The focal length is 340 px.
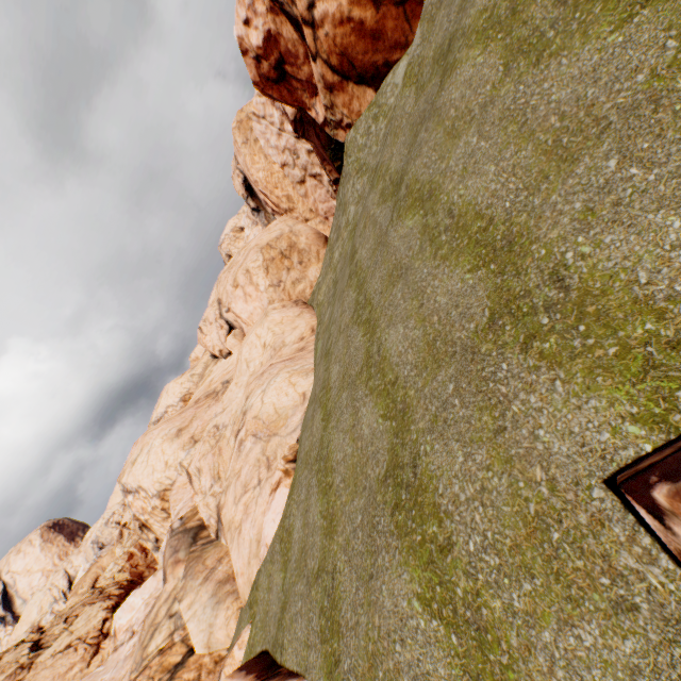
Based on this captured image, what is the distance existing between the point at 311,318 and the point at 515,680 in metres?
22.2

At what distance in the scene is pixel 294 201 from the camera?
218 ft

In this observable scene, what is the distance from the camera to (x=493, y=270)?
189 inches

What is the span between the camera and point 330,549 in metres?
6.79

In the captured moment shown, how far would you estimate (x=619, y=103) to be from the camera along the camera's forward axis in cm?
366

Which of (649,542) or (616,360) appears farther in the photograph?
(616,360)

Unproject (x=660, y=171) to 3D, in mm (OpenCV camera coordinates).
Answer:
(2913, -1536, 3102)

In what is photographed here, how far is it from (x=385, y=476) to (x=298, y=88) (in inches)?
1210

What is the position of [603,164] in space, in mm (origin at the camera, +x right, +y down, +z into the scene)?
(2802, -1874, 3623)

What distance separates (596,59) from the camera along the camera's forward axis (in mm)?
4113

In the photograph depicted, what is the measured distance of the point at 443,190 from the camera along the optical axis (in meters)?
6.73

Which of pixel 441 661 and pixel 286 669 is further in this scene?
pixel 286 669

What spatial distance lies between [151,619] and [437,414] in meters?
19.6

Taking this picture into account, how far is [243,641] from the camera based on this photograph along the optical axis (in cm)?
1039

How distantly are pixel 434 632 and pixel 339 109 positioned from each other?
2756 centimetres

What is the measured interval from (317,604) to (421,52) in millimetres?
15387

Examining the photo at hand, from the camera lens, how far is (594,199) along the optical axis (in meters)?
3.62

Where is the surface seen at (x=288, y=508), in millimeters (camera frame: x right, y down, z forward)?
(-1613, 5237, 10641)

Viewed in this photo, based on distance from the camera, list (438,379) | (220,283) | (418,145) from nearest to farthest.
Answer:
(438,379) < (418,145) < (220,283)

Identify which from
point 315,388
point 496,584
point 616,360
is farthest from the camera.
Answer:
point 315,388

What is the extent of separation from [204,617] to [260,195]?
246ft

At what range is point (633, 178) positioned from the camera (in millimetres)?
3303

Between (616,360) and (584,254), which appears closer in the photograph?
(616,360)
